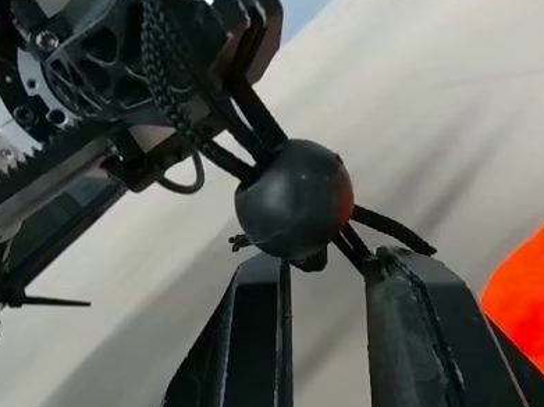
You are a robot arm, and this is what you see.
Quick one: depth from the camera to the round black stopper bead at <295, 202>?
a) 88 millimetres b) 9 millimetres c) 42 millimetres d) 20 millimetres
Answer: a
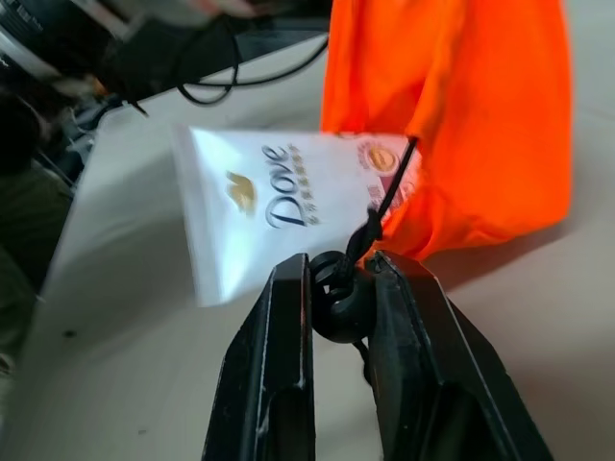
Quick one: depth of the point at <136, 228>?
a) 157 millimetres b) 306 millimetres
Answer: b
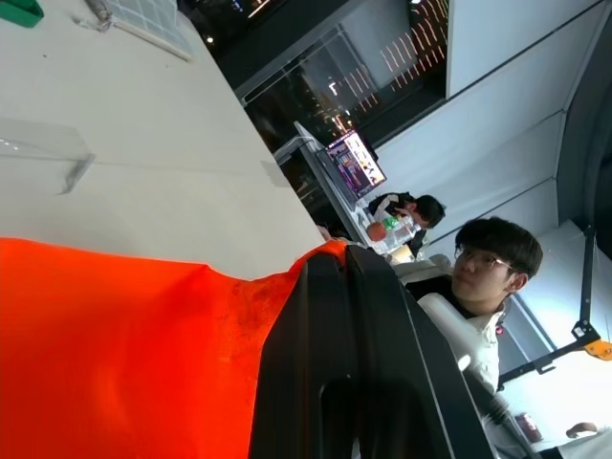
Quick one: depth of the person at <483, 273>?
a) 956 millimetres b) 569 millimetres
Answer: a
